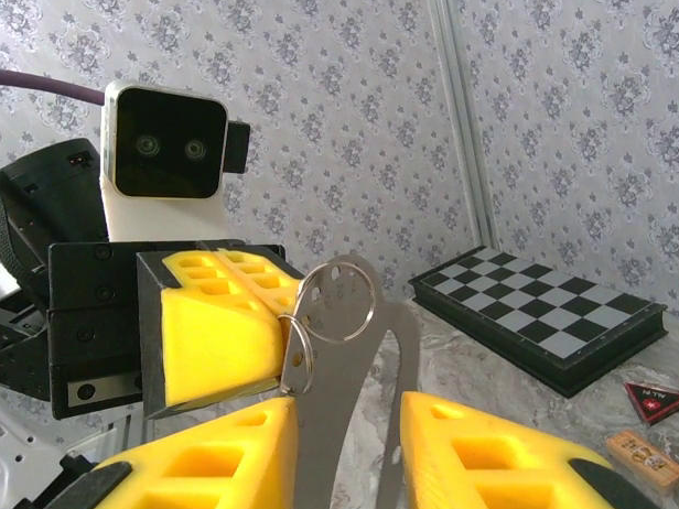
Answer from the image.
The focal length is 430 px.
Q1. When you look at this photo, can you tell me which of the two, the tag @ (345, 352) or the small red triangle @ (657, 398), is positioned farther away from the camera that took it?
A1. The small red triangle

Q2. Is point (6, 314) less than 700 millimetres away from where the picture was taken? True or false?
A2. True

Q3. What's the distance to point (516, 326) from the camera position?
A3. Approximately 594 millimetres

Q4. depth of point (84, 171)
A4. Approximately 226 millimetres

